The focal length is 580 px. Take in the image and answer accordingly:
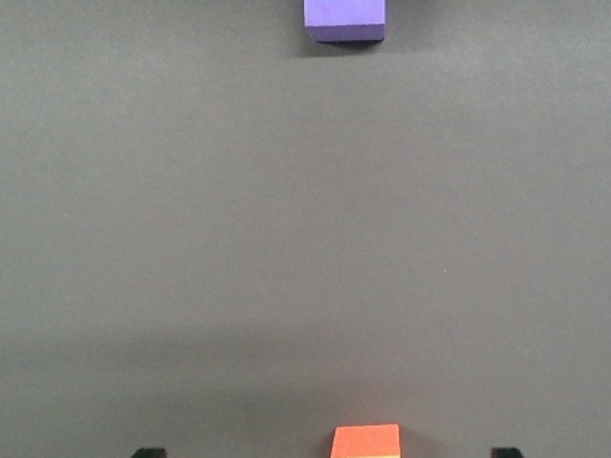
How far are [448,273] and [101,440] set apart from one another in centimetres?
38.1

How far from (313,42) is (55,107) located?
240 millimetres

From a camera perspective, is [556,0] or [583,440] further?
[583,440]

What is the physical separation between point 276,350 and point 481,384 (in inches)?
7.65

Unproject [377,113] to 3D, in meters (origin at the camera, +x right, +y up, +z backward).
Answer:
(0.063, 0.100, -0.501)

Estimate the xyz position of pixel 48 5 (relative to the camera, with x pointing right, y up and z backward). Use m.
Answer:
(-0.223, 0.194, -0.532)

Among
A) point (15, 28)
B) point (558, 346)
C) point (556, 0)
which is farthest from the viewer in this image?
point (15, 28)

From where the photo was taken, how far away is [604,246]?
0.484m

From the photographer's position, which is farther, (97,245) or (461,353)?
(97,245)

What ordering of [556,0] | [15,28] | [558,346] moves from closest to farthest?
1. [556,0]
2. [558,346]
3. [15,28]

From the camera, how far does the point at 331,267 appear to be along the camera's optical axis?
0.522m

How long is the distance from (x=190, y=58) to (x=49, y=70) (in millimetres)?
129

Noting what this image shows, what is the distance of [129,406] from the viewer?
568 mm

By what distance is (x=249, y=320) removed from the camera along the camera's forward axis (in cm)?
54.0

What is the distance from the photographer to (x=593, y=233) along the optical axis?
0.485m

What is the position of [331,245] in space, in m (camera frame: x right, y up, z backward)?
(0.024, -0.015, -0.520)

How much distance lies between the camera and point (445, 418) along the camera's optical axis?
0.523 meters

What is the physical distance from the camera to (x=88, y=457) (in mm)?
582

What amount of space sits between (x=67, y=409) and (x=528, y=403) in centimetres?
45.0

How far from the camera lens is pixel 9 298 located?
1.879 feet

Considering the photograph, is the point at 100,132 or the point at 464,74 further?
the point at 100,132

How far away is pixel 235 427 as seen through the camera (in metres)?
0.555

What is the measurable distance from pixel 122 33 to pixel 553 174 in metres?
0.395
